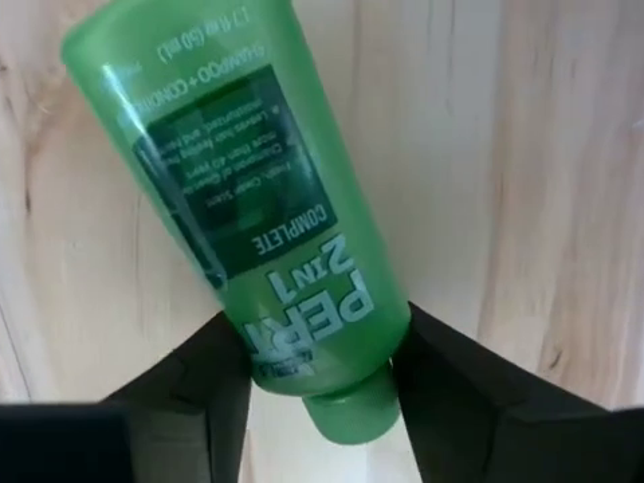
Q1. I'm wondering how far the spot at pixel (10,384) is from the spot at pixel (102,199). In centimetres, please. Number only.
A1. 5.7

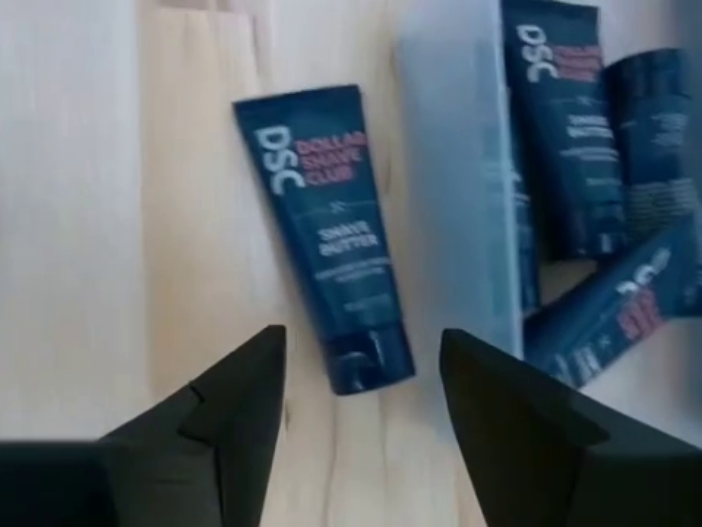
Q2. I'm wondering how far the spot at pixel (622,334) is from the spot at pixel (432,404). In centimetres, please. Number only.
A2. 6.8

